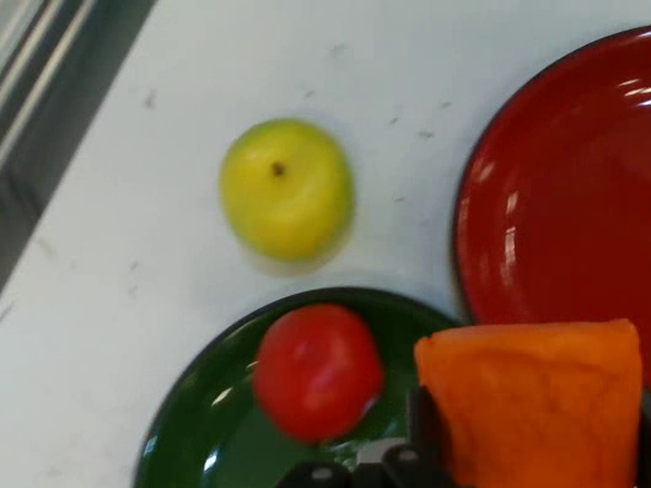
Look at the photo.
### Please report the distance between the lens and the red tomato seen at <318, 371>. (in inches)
15.1 in.

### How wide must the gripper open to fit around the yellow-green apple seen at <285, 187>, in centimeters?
7.8 cm.

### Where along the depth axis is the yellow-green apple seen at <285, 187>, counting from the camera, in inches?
16.5 in.

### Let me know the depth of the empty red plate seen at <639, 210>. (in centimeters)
43.3 cm.

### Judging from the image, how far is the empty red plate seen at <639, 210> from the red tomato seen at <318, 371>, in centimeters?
20.8 cm.

